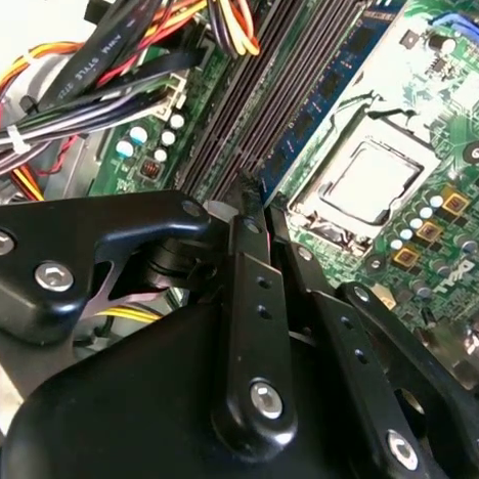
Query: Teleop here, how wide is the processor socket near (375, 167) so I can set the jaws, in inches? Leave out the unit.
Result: 2.5
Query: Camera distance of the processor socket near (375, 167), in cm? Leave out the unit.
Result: 19.0
